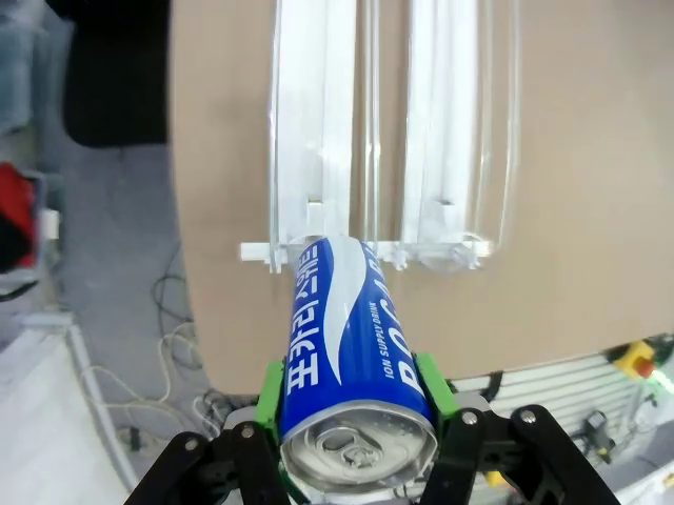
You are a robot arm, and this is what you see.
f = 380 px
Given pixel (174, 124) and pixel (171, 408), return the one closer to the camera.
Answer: pixel (174, 124)
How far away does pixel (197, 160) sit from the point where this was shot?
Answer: about 0.32 m
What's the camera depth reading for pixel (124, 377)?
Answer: about 1.38 m
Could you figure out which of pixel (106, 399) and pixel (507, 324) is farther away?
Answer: pixel (106, 399)
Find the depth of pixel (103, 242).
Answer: about 1.20 m
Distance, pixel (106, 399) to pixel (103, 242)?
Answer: about 0.73 m
